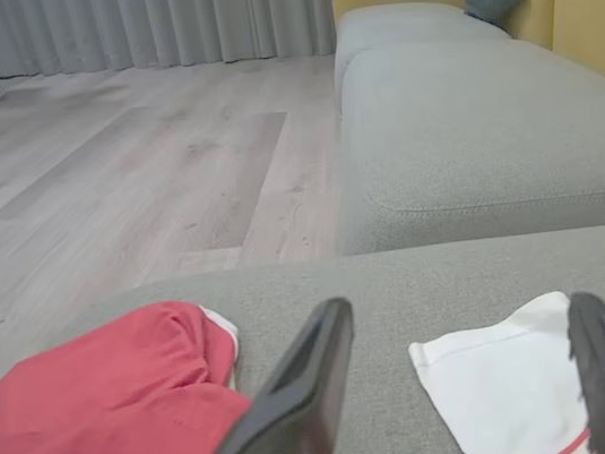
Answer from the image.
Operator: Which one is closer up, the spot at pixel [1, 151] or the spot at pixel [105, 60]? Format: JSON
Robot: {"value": "spot at pixel [1, 151]"}
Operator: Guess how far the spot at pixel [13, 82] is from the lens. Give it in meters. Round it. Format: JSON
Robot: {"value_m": 3.8}
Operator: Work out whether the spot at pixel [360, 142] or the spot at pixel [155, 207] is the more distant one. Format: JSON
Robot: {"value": "spot at pixel [155, 207]"}
